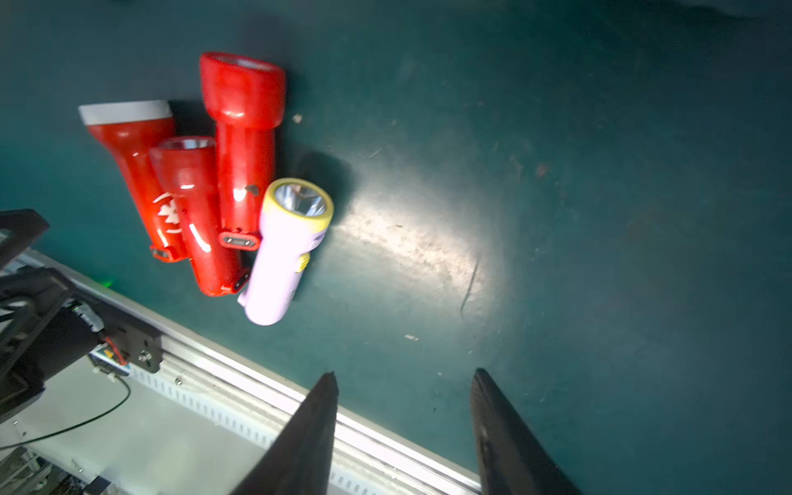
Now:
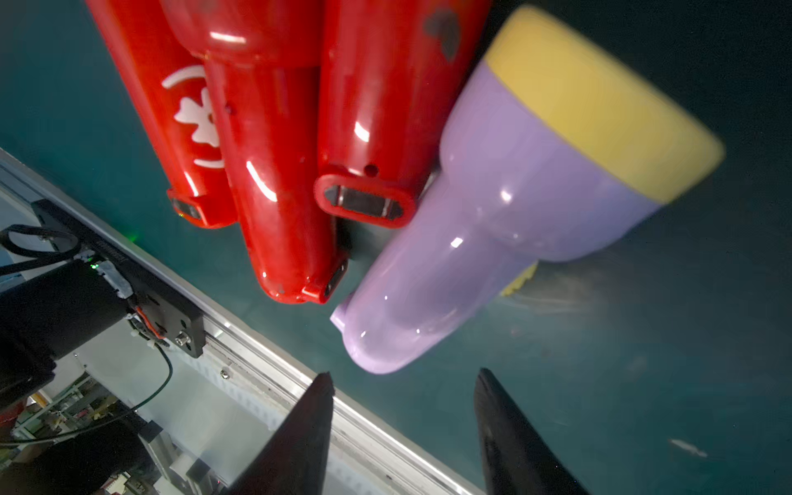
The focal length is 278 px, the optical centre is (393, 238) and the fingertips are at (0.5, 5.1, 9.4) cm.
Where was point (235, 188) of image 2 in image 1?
[186, 241]
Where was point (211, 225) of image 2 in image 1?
[174, 260]
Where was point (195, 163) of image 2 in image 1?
[166, 232]
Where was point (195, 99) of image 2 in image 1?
[167, 205]
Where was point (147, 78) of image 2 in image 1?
[144, 199]
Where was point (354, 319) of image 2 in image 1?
[250, 299]
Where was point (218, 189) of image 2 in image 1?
[177, 242]
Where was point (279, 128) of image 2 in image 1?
[205, 216]
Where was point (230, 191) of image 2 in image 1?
[183, 243]
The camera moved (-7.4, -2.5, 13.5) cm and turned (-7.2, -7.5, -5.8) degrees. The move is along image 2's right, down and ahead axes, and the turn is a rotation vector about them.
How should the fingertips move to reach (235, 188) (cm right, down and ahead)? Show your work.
Same point in image 1: (186, 241)
Lens distortion: small
With the camera's turn undone = (186, 241) rotated by (7.2, 7.5, 5.8) degrees = (238, 189)
Shift in x = 238 - 235 = 3 px, too small to triangulate
Estimated depth ~ 9.3 cm
Right of the camera = (x - centre x) * depth / focal length = (235 - 393) * 9.3 / 278 = -5.3 cm
Down from the camera = (y - centre y) * depth / focal length = (188 - 238) * 9.3 / 278 = -1.7 cm
From the fingertips = (right, down, depth) - fingertips = (-5.3, -1.7, 9.3) - (0.5, 5.1, 9.4) = (-5.8, -6.8, -0.1) cm
Between the fingers? no
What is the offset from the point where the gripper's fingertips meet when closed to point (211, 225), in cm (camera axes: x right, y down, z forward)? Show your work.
Same point in image 1: (174, 260)
Lens distortion: small, but non-square pixels can throw off triangulation
Estimated depth ~ 10.8 cm
Right of the camera = (x - centre x) * depth / focal length = (211 - 393) * 10.8 / 278 = -7.1 cm
Down from the camera = (y - centre y) * depth / focal length = (225 - 238) * 10.8 / 278 = -0.5 cm
From the fingertips = (right, down, depth) - fingertips = (-7.1, -0.5, 10.8) - (0.5, 5.1, 9.4) = (-7.6, -5.6, 1.4) cm
Between the fingers? no
